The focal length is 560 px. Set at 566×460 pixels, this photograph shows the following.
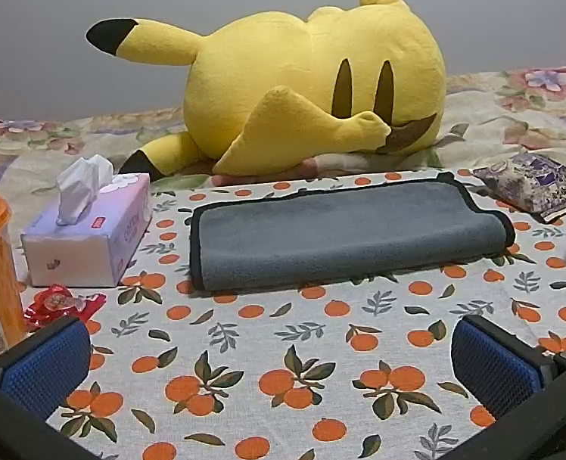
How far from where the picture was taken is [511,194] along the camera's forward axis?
59.2 centimetres

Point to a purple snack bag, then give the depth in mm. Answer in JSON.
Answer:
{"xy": [535, 185], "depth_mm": 575}

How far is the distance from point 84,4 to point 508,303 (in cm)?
165.0

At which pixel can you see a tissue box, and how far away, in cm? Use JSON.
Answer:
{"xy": [92, 234], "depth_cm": 47.4}

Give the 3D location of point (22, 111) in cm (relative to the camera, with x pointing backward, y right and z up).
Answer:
(-176.5, -89.8, 39.7)

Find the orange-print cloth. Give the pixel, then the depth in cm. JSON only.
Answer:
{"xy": [270, 348], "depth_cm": 40.7}

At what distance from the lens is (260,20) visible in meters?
0.758

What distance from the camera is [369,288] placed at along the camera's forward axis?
0.470 m

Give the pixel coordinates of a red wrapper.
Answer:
(58, 306)

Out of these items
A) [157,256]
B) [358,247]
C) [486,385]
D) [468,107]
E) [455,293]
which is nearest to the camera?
[486,385]

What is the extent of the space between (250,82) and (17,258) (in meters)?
0.368

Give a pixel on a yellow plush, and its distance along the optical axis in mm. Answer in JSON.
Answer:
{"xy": [315, 91], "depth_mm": 743}

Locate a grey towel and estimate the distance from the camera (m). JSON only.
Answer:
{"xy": [346, 234], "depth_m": 0.526}

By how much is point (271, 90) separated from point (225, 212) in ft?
0.536

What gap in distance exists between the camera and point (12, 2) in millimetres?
1598

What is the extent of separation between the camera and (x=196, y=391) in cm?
36.6

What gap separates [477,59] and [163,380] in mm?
1752

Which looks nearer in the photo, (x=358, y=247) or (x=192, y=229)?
(x=358, y=247)

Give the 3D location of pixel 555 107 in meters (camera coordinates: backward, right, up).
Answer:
(-0.980, 0.528, 0.230)

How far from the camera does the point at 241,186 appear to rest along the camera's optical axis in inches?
27.61

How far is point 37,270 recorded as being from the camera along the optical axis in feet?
1.606

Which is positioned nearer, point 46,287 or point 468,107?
point 46,287

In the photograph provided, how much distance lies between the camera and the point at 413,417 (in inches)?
13.01
